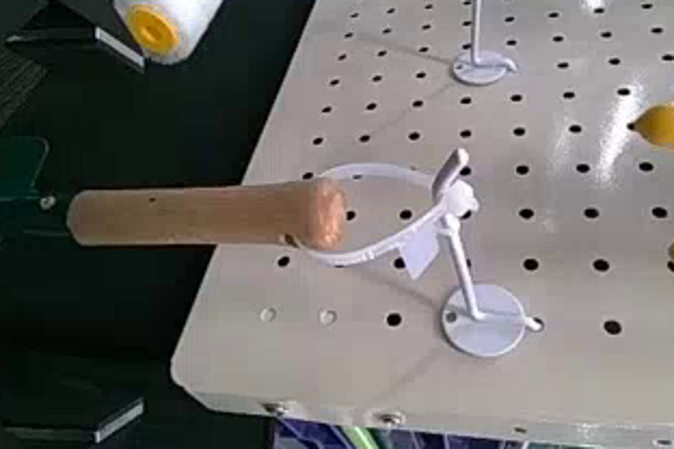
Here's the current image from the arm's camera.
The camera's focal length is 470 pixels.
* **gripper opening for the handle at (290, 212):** 1.6 centimeters.
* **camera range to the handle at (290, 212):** 12.5 centimeters.
